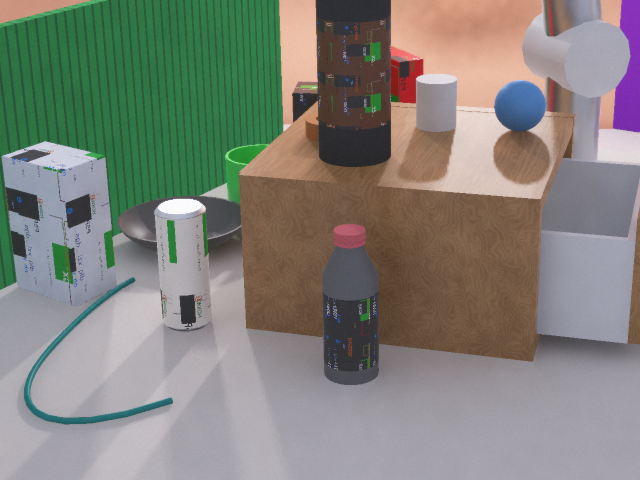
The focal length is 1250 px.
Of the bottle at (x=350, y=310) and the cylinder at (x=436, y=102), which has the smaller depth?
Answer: bottle
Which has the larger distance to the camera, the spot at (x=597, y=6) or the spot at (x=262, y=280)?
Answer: spot at (x=597, y=6)
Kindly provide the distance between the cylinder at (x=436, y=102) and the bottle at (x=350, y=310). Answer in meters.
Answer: 0.31
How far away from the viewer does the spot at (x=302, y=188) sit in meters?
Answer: 1.26
